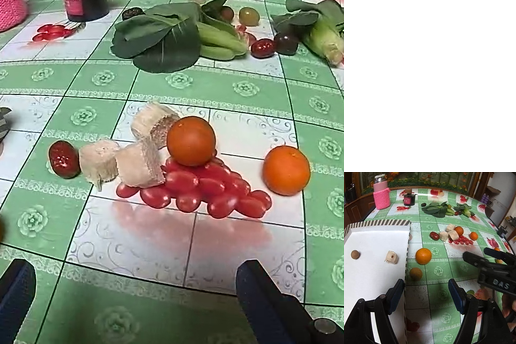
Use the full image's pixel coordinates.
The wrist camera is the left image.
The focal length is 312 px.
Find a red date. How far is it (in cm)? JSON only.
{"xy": [61, 159], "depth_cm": 19.9}
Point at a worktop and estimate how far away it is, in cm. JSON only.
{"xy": [226, 74], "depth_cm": 26.1}
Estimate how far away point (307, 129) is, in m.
0.213
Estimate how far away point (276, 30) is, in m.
0.307
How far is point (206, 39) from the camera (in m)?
0.263
